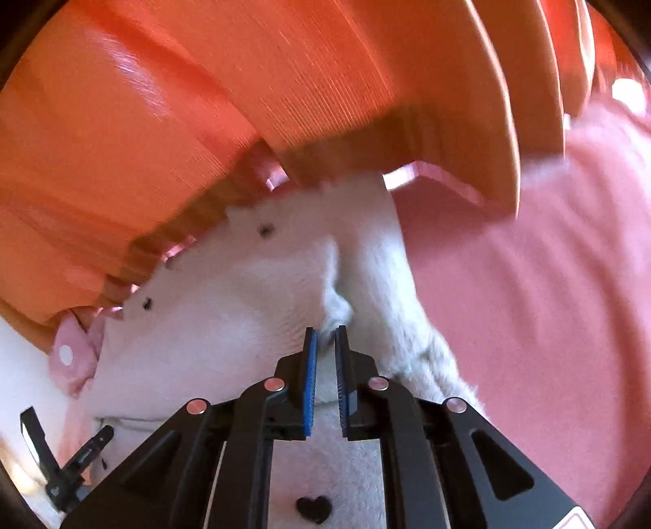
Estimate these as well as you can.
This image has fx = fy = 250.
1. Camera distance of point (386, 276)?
0.141 m
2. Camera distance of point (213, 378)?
0.158 m
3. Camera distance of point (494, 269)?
0.152 m
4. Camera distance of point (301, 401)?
0.073 m
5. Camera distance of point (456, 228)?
0.184 m
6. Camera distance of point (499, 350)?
0.121 m
